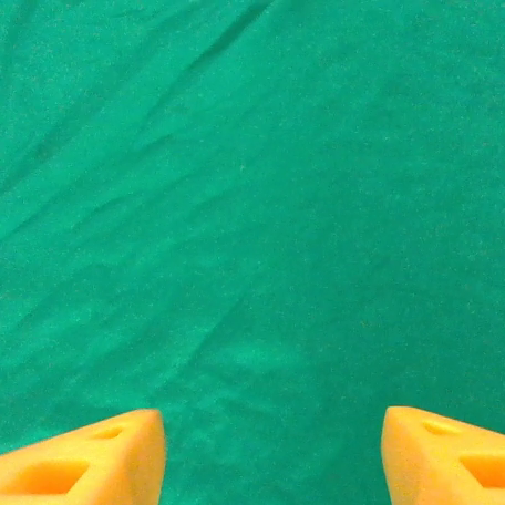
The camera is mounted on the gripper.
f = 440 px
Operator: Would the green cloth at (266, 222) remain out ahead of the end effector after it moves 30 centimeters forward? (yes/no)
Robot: No
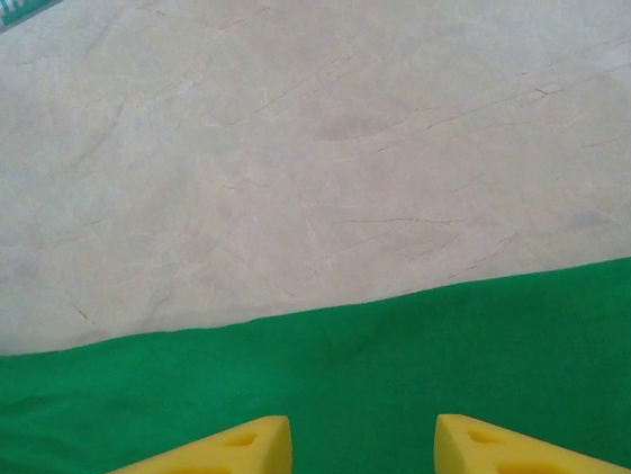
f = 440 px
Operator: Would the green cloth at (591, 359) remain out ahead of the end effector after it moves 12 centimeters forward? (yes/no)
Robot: No
